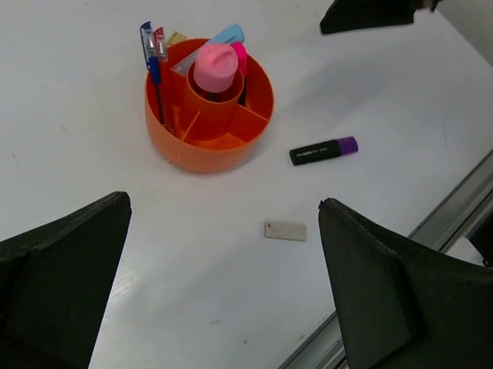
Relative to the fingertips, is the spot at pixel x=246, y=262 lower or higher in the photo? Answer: lower
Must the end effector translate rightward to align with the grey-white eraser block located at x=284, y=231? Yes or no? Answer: yes
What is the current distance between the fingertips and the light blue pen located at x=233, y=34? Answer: 0.281 m
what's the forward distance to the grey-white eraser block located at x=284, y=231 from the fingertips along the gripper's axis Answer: 0.134 m
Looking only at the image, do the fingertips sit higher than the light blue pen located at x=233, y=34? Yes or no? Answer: no
